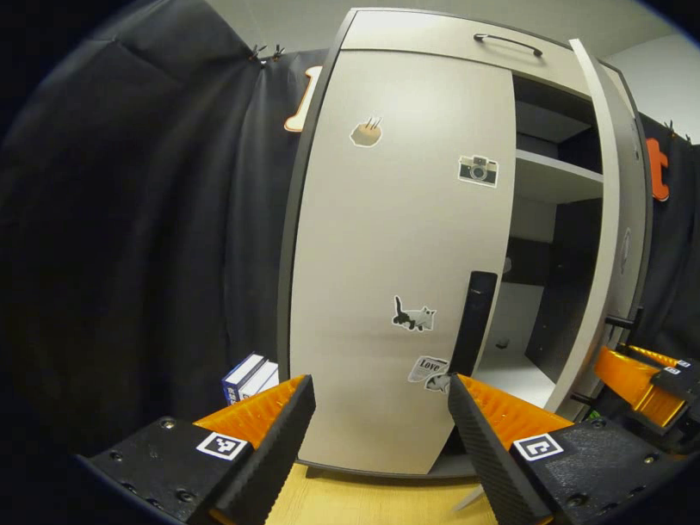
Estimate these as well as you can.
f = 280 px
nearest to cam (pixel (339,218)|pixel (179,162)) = pixel (339,218)
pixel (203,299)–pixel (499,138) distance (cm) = 85.9
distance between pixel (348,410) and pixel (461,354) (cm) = 19.7
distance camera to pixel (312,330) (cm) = 33.6
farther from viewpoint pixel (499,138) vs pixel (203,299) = pixel (203,299)
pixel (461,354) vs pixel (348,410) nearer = pixel (461,354)
